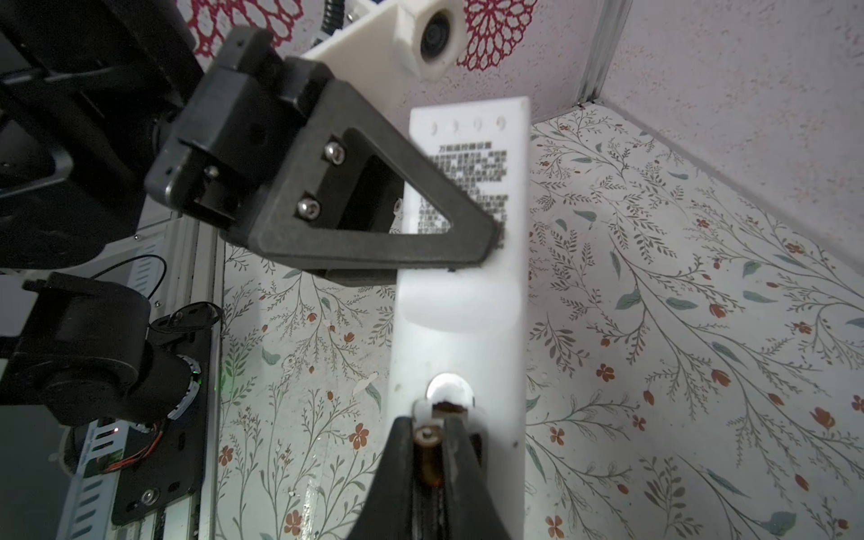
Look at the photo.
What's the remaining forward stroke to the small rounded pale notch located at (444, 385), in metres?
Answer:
0.010 metres
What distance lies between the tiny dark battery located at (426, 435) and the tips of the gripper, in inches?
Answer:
0.4 inches
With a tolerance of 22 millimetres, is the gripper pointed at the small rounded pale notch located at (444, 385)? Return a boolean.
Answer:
True
